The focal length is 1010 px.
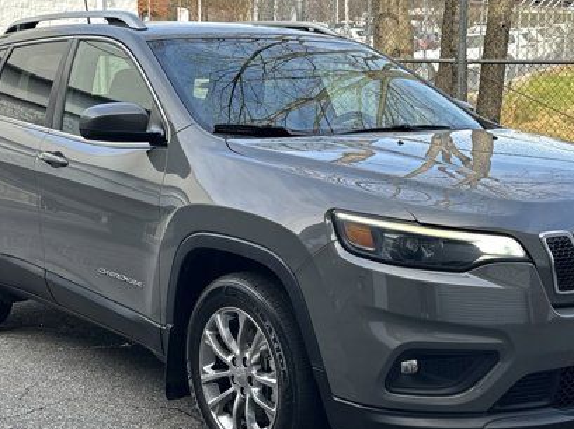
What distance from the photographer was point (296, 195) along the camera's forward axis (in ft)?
11.9

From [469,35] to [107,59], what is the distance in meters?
7.91

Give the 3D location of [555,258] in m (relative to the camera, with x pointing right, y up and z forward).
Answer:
(0.88, -0.14, 3.29)

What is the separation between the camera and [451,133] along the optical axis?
4.57 m

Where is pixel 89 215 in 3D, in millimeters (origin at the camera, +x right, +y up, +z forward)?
(-906, -4, 4657)

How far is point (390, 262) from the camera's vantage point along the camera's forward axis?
3.32 m

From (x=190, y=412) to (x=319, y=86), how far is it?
1637 millimetres

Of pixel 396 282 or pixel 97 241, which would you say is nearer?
pixel 396 282

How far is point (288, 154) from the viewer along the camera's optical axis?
3883 mm

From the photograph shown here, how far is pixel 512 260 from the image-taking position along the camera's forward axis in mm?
3261

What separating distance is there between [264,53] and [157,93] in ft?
2.20

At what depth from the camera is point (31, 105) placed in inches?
213

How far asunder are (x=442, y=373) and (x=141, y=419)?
1760 mm

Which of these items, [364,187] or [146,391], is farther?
[146,391]

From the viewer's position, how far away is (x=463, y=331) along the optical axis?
3.25 m

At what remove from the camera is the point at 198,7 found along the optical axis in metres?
72.7

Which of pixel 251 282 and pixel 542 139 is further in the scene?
pixel 542 139

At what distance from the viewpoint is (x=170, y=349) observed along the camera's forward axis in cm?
424

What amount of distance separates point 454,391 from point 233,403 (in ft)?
3.33

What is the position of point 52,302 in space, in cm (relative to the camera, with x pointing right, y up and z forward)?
(-119, -45, 516)

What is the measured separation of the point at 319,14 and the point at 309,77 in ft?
23.7
